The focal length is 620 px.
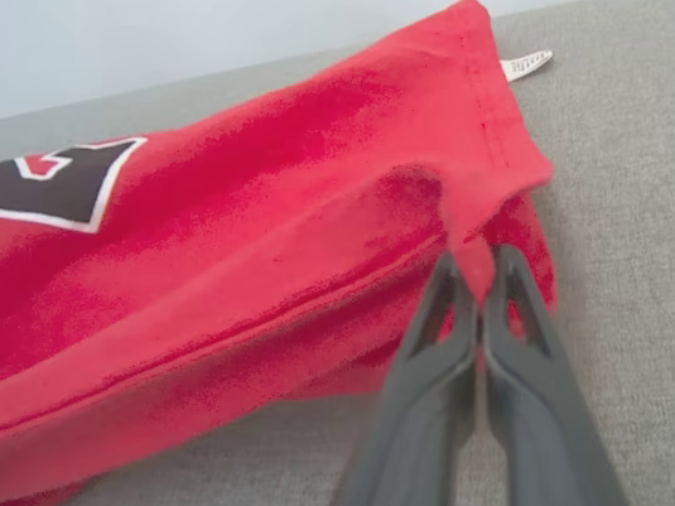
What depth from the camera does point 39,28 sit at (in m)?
0.684

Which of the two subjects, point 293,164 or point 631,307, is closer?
point 631,307

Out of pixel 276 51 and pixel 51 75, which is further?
pixel 51 75

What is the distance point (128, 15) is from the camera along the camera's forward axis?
2.111 ft

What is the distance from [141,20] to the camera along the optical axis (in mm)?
643

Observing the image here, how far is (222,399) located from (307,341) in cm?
2.5

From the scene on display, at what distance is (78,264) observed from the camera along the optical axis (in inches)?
8.07

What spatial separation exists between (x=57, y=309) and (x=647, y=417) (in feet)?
0.542

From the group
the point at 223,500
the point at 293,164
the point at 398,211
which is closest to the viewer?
the point at 398,211

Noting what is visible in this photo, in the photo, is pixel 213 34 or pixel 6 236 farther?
pixel 213 34

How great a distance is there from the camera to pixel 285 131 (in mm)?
220

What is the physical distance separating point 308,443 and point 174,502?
0.139ft

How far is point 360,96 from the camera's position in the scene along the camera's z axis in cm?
22.5

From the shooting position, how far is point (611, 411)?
0.517 feet

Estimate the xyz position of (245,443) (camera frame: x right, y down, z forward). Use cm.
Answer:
(-2.6, 5.7, 20.6)

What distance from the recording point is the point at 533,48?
31.0cm

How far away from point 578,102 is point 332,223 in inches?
6.27

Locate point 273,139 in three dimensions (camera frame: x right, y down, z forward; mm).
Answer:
(-21, -38, 219)

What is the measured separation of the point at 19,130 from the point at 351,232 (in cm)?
41.1

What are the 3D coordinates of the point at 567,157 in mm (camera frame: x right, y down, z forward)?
(89, -37, 230)

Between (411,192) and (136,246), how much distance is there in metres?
0.101

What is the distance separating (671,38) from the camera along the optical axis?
27.1 cm

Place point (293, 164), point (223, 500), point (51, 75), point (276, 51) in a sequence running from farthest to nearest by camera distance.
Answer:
point (51, 75) > point (276, 51) > point (293, 164) > point (223, 500)
